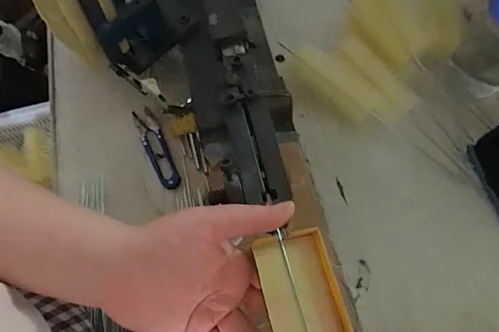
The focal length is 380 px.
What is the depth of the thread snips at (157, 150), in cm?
44.7
